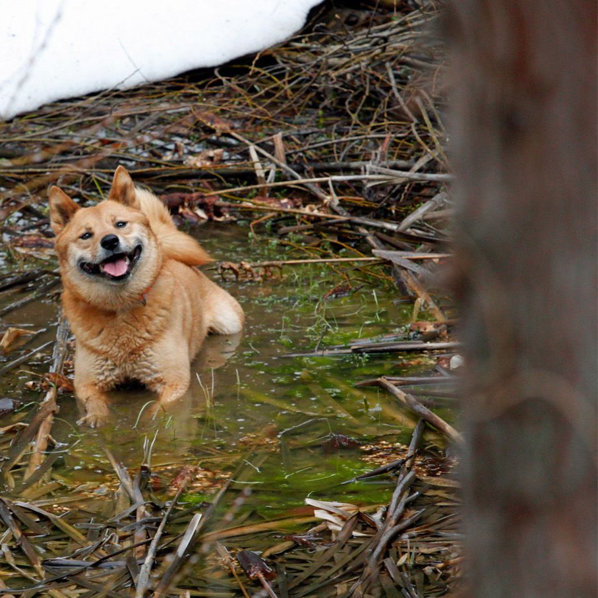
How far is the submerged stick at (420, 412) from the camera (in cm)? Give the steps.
Opposite edges: (379, 377), (463, 442)
Actual span ≈ 45.9 cm
Span in pixels = √((463 - 379)² + (442 - 377)²) = 106 px
Focal length ≈ 1700 px
Depth = focal length × actual span / span in pixels = 1700 × 45.9 / 106 = 736.1 cm
